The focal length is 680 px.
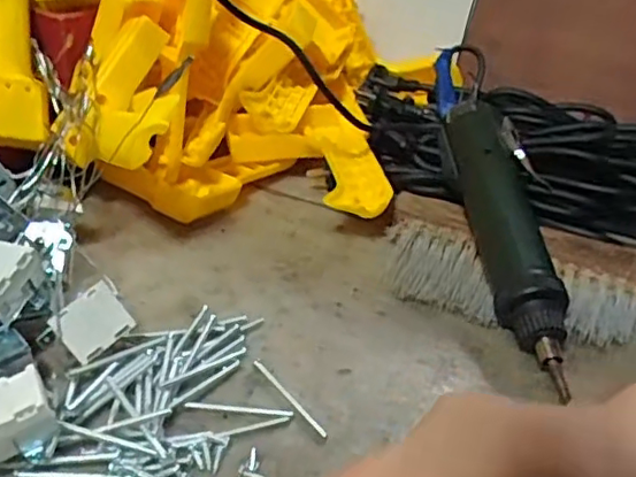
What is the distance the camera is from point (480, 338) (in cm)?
42.5

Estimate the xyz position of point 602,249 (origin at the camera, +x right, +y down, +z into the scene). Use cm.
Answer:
(20.4, 0.8, 50.1)

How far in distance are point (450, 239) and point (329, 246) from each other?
0.09 meters

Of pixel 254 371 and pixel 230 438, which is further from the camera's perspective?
pixel 254 371

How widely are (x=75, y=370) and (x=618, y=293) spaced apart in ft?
1.15

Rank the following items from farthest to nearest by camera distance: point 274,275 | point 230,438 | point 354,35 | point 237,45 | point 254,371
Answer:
point 354,35 > point 237,45 > point 274,275 > point 254,371 > point 230,438

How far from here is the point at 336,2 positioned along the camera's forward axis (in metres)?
0.66

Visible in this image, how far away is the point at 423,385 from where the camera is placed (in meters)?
0.38

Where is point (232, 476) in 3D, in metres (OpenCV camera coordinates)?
(-0.040, 0.111, 0.315)

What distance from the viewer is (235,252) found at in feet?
1.57

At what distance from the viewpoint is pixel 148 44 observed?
485 mm

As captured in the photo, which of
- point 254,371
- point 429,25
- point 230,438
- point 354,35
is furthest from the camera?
point 429,25

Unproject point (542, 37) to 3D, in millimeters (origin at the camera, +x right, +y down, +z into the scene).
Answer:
(217, -195, 672)

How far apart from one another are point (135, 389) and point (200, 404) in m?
0.04

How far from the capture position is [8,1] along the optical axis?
0.51 m

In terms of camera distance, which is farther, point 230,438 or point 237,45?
point 237,45

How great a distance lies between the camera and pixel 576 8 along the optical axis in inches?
26.19

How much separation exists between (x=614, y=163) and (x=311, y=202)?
0.23 metres

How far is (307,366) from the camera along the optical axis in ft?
1.28

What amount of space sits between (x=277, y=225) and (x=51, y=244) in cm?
17.6

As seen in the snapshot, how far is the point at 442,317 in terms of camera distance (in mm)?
435

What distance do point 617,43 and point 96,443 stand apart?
580 millimetres
